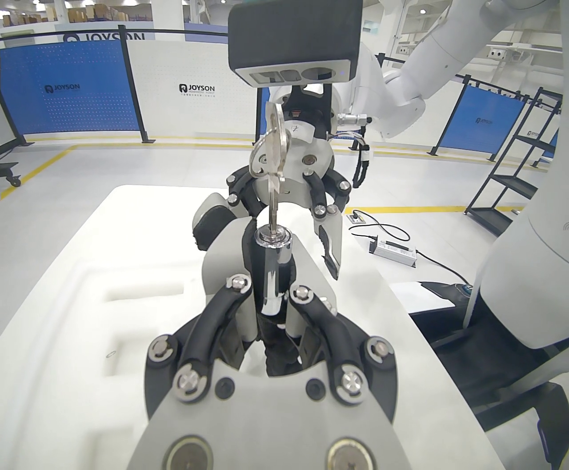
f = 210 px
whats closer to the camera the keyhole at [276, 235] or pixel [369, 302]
I'd say the keyhole at [276, 235].
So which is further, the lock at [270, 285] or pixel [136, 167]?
My answer is pixel [136, 167].
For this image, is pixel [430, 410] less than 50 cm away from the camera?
yes
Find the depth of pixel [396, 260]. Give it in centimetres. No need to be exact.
Close to 135 cm.
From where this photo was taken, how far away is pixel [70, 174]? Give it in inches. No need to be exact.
Somewhere near 74 in.
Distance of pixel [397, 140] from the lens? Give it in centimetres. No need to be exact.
Roughly 335 cm.
